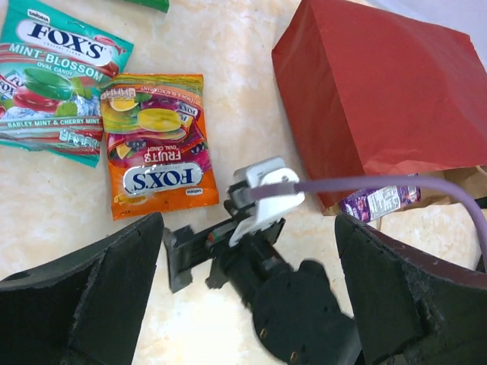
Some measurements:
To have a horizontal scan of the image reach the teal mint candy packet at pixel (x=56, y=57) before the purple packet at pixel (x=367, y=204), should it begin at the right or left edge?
left
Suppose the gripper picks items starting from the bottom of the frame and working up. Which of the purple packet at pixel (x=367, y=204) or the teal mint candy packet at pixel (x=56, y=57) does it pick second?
the teal mint candy packet
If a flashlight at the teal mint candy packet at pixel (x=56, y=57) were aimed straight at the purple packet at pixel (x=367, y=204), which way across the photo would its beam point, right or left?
right
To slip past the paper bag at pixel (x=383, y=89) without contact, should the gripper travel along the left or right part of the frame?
left
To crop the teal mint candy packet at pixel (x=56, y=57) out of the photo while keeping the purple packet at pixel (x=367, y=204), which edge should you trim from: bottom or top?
top
